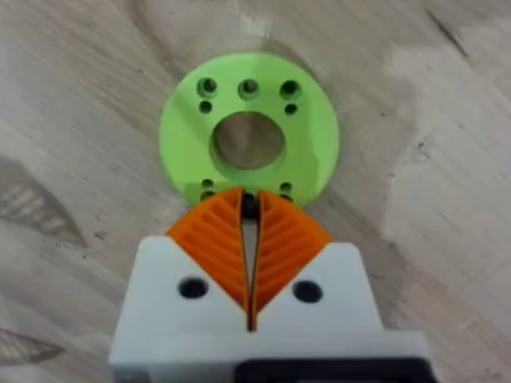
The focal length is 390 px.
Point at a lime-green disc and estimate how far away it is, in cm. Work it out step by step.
Position in the image: (311, 139)
Edges: (160, 126), (337, 131)
Span in pixels = sqrt((337 - 160)**2 + (131 - 126)**2) = 177 px
Real span ~ 9.0 cm
Distance = focal length * real span / span in pixels = 390 * 9.0 / 177 = 19.8 cm
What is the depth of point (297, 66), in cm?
19.1
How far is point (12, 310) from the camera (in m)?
0.278
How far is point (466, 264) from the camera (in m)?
0.230
